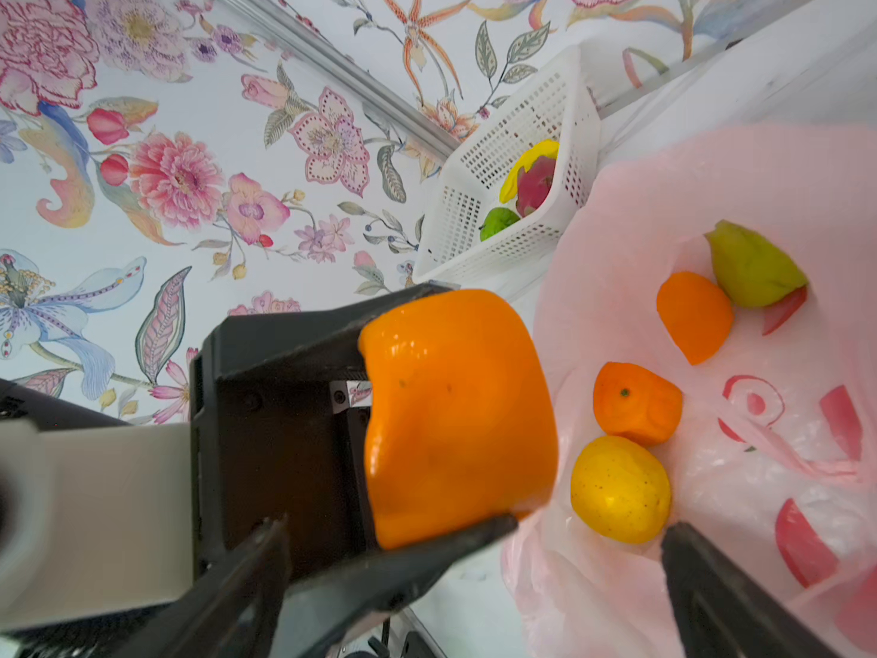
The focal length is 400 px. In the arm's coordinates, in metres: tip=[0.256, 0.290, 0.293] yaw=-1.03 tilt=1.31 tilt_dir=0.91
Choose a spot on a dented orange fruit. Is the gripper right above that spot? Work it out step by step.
Dented orange fruit: at (457, 412)
Spot straight below the gripper: (474, 549)
Error right in the picture ~ 0.014 m (as if seen from straight overhead; perspective puts the point's pixel left of the landing spot)
Error up in the picture ~ 0.023 m
Picture right, in the arm's axes = (cos(yaw), sin(yaw)) = (cos(-1.03), sin(-1.03)) = (0.515, -0.857)
Picture up, in the arm's axes = (-sin(yaw), cos(yaw)) = (0.857, 0.515)
Move = error right * picture right + error up * picture up = 0.014 * (0.515, -0.857) + 0.023 * (0.857, 0.515) = (0.027, 0.000) m
New position = tip + move = (0.256, 0.290) + (0.027, 0.000) = (0.283, 0.290) m
Length of the move = sqrt(0.027**2 + 0.000**2) = 0.027 m
Lined up (within 0.02 m)? 0.027 >= 0.02, so no
